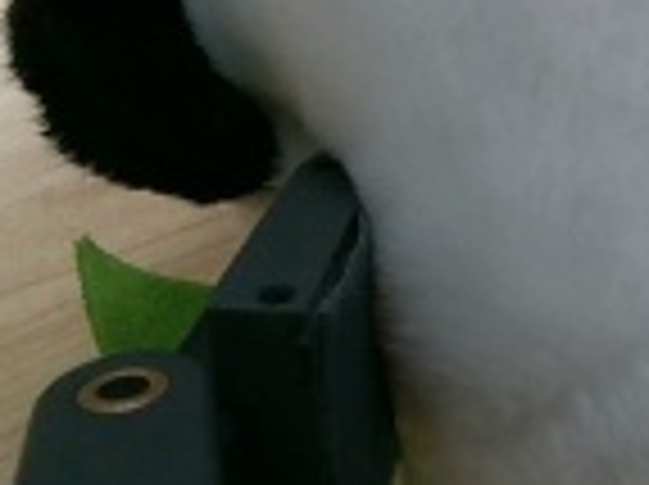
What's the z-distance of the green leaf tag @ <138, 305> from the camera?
15.3 cm from the camera.

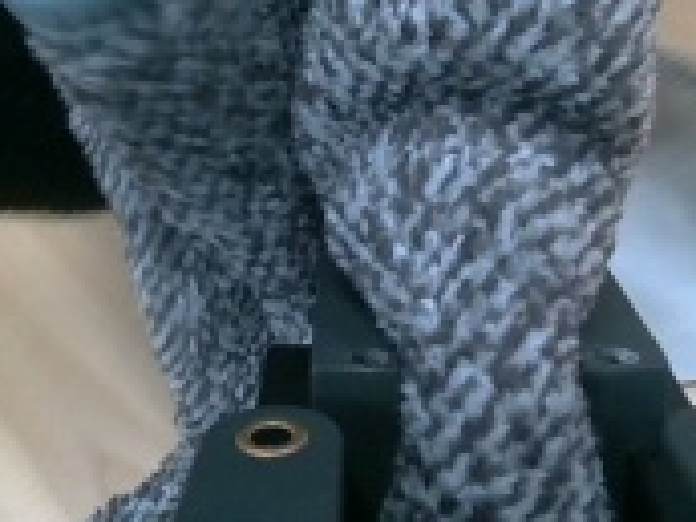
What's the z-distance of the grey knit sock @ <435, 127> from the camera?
8.2 cm from the camera.

